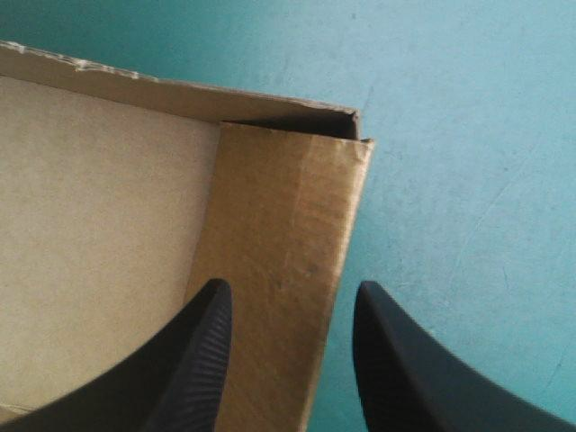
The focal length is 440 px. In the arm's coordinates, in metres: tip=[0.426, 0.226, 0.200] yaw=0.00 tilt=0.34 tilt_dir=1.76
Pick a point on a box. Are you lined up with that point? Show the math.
Box: pixel (148, 186)
Going straight down, the gripper lands at: (303, 249)
Offset right in the image ≈ -0.081 m
Offset up in the image ≈ 0.032 m
Image right, in the arm's axes = (cos(yaw), sin(yaw)) = (cos(0.00), sin(0.00)) = (1.000, 0.000)
Image up, in the arm's axes = (-sin(yaw), cos(yaw)) = (0.000, 1.000)
Move = offset right × image right + offset up × image up = -0.081 × (1.000, 0.000) + 0.032 × (0.000, 1.000) = (-0.081, 0.032) m
Goal = tip + move = (0.426, 0.226) + (-0.081, 0.032) = (0.345, 0.258) m
Distance to move = √((-0.081)² + 0.032²) = 0.087 m
Lined up (within 0.02 m)? 0.087 ≥ 0.02, so no
